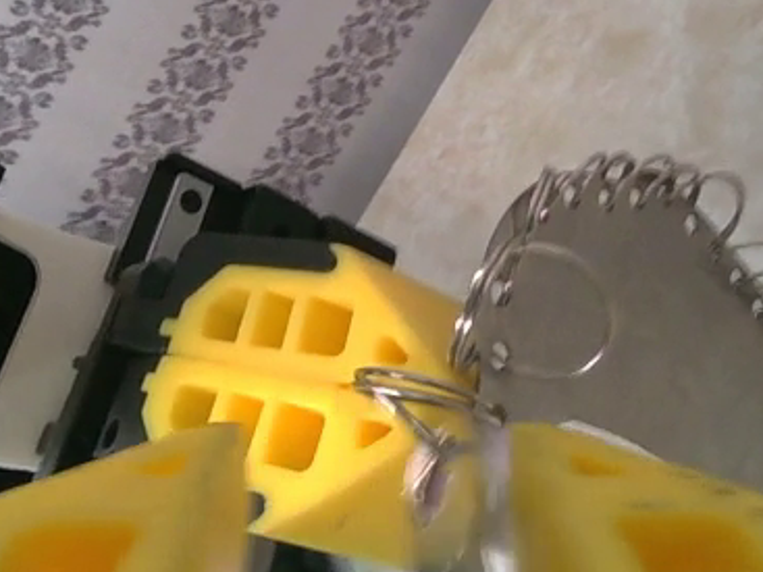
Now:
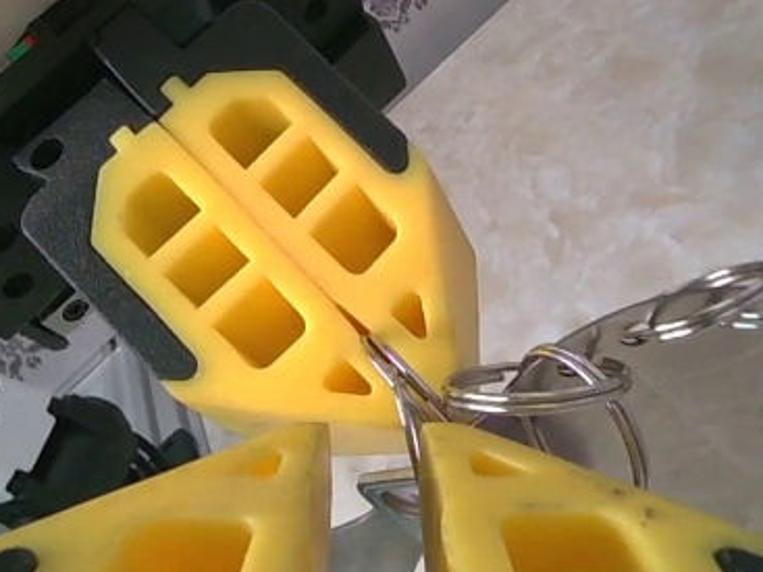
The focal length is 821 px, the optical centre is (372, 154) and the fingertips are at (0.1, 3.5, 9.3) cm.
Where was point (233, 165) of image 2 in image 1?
[226, 345]
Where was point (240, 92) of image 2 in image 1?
[210, 296]
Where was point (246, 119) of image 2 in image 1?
[222, 310]
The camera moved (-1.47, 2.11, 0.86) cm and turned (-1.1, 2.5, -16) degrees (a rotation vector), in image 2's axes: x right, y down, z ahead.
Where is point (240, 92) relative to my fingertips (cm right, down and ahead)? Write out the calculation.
Same point in image 1: (210, 296)
Lens distortion: small
Without the rotation = (210, 296) rotated by (1.1, -2.5, 16) degrees = (142, 226)
Shift in y = 226 - 92 = 134 px
Pixels from centre = 226 - 154 = 72 px
Depth = (focal length * move down - pixels from centre * move ahead) / shift = (821 * 2.11 - 72 * 0.86) / 134 = (1732.31 - 61.92) / 134 = 1670.39 / 134 = 12.5 cm
Right of the camera = (x - centre x) * depth / focal length = (240 - 372) * 12.5 / 821 = -2.0 cm
Down from the camera = (y - centre y) * depth / focal length = (92 - 154) * 12.5 / 821 = -0.9 cm
From the fingertips = (right, down, depth) - fingertips = (-2.0, -0.9, 12.5) - (0.1, 3.5, 9.3) = (-2.1, -4.4, 3.2) cm
Between the fingers? no
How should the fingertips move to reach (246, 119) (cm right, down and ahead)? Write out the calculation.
Same point in image 1: (222, 310)
Lens distortion: small
Without the rotation = (222, 310) rotated by (1.1, -2.5, 16) degrees = (150, 243)
Shift in y = 243 - 119 = 124 px
Pixels from centre = 243 - 154 = 89 px
Depth = (focal length * move down - pixels from centre * move ahead) / shift = (821 * 2.11 - 89 * 0.86) / 124 = (1732.31 - 76.54) / 124 = 1655.77 / 124 = 13.4 cm
Right of the camera = (x - centre x) * depth / focal length = (246 - 372) * 13.4 / 821 = -2.1 cm
Down from the camera = (y - centre y) * depth / focal length = (119 - 154) * 13.4 / 821 = -0.6 cm
From the fingertips = (right, down, depth) - fingertips = (-2.1, -0.6, 13.4) - (0.1, 3.5, 9.3) = (-2.2, -4.1, 4.1) cm
Between the fingers? no
